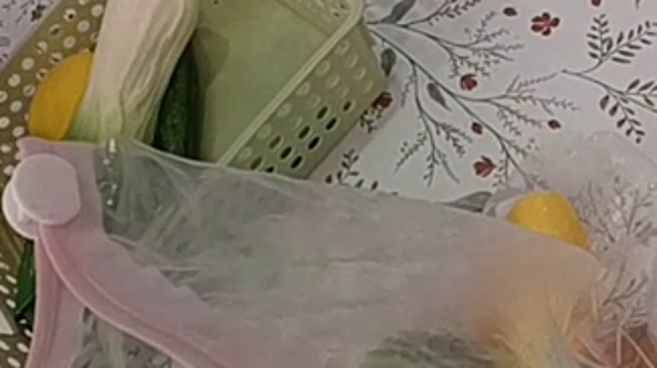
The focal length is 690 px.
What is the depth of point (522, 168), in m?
0.38
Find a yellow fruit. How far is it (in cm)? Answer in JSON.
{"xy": [544, 213], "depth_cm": 32.3}
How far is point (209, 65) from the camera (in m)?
0.45
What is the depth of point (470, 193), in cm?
38.2
